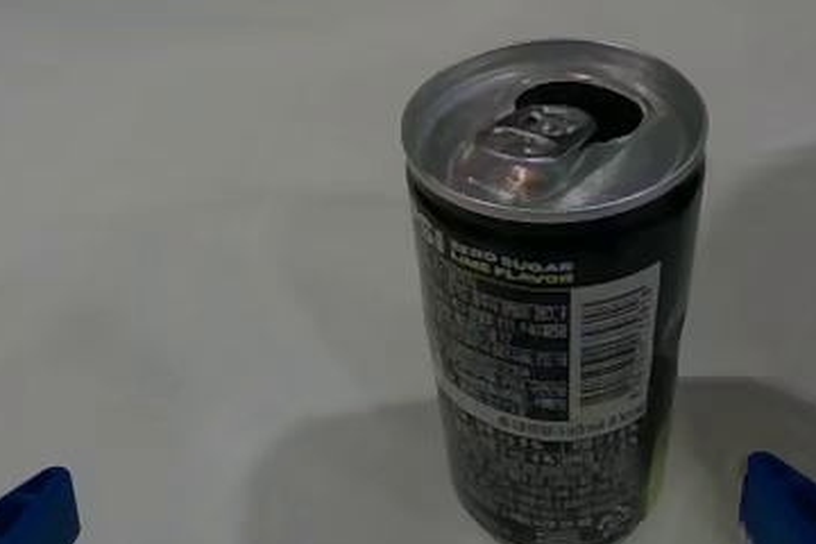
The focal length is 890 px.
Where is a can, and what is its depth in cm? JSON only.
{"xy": [556, 227], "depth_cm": 13.9}
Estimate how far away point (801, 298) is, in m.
0.254
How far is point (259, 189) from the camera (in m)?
0.320
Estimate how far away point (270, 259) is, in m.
0.292
